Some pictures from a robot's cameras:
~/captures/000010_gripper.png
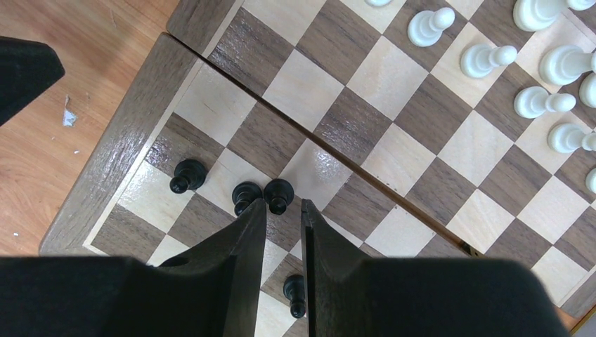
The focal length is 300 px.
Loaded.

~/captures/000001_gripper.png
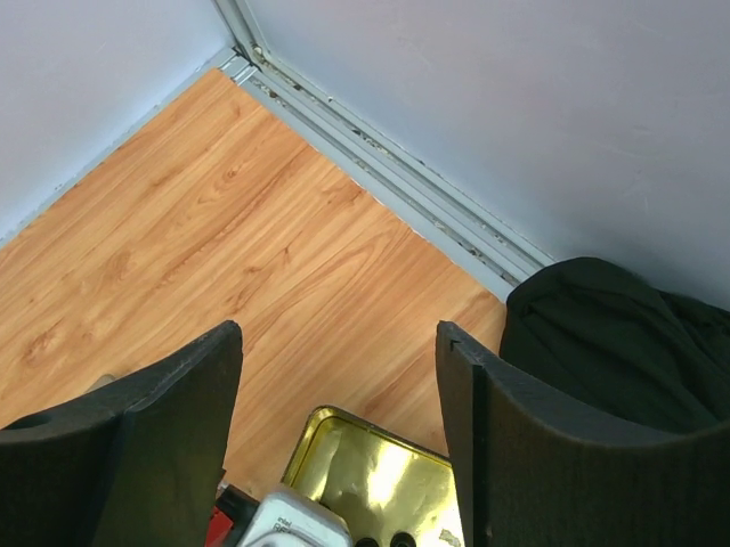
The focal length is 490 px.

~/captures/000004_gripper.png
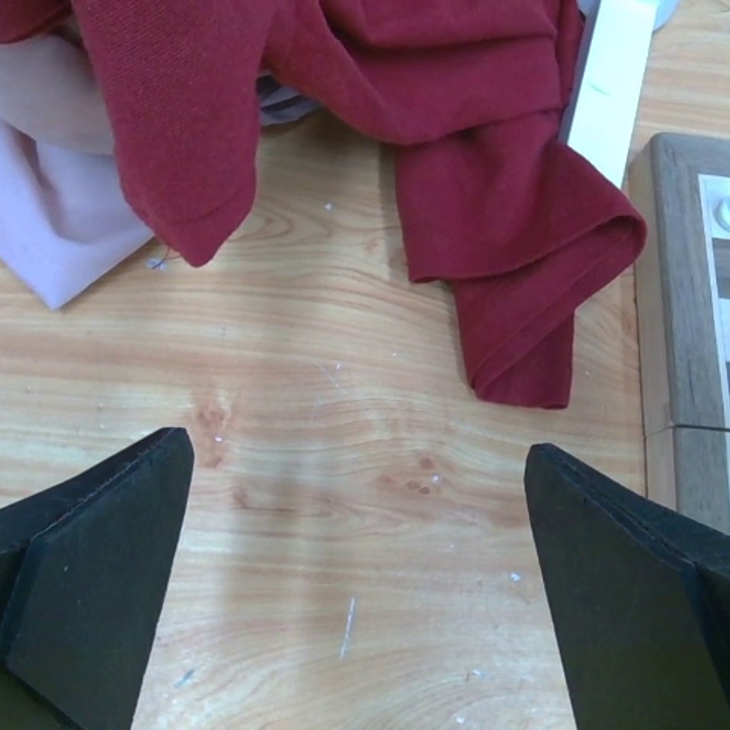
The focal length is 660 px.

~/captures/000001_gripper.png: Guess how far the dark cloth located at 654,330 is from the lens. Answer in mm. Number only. 310
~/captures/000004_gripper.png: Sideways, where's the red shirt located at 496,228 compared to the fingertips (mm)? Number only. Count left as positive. -57
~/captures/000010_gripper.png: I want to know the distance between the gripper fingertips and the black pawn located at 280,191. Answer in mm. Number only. 8
